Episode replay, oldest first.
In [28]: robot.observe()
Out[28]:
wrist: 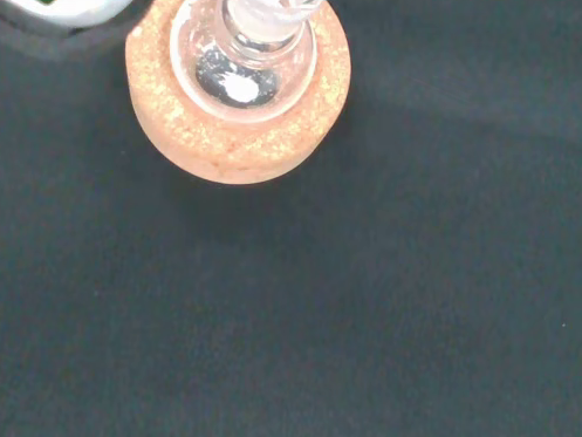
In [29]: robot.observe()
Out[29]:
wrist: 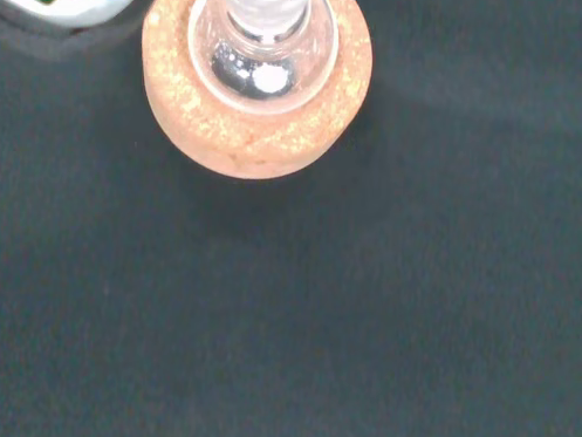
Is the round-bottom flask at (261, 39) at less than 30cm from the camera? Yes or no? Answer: Yes.
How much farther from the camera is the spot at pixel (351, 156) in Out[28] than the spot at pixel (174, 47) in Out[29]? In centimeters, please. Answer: 4.7cm.
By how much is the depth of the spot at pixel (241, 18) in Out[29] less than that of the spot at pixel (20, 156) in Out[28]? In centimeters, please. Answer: 4.3cm.
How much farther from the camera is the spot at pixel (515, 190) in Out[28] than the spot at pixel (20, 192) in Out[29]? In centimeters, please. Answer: 4.4cm.
